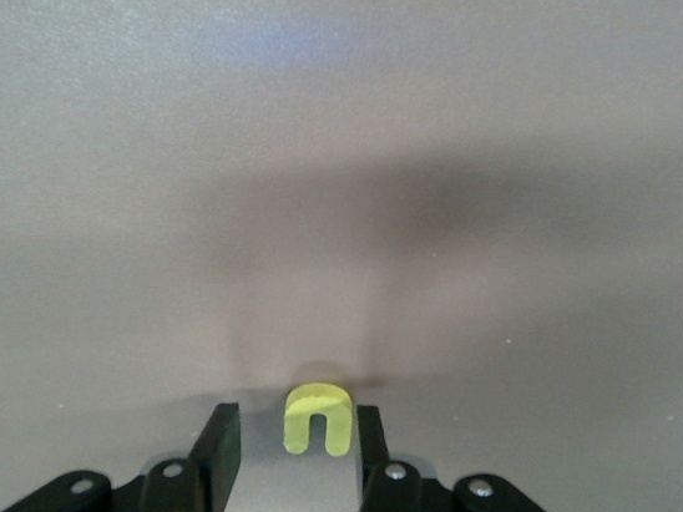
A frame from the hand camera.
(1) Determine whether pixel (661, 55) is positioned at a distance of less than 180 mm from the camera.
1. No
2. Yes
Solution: 2.
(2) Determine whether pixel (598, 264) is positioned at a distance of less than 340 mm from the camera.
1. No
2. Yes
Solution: 2.
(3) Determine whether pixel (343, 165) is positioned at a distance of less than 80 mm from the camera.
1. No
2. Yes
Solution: 1.
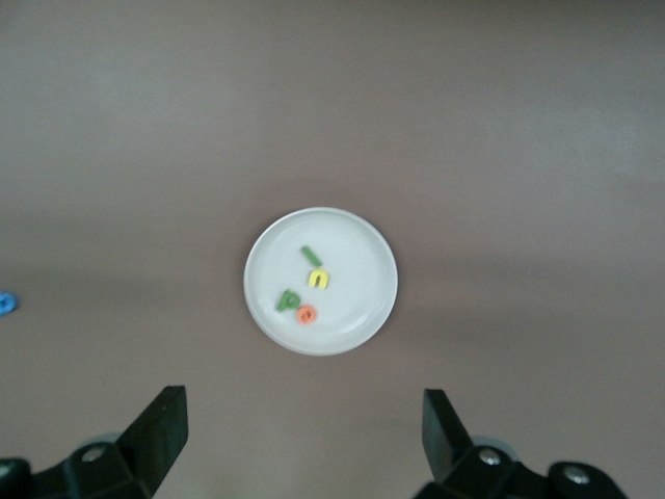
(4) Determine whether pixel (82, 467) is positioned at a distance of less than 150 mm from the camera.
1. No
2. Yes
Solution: 2.
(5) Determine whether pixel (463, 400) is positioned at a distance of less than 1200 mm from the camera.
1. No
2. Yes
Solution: 2.
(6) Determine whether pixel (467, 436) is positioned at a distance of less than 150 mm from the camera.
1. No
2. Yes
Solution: 2.
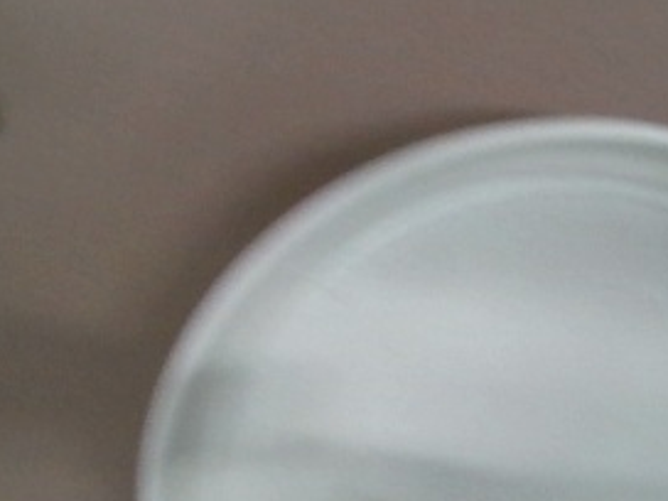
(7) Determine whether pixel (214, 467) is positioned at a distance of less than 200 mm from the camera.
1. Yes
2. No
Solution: 2.
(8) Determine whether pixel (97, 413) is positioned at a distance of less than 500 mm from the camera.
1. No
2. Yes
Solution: 2.
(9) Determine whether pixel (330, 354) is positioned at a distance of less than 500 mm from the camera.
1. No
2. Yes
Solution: 2.
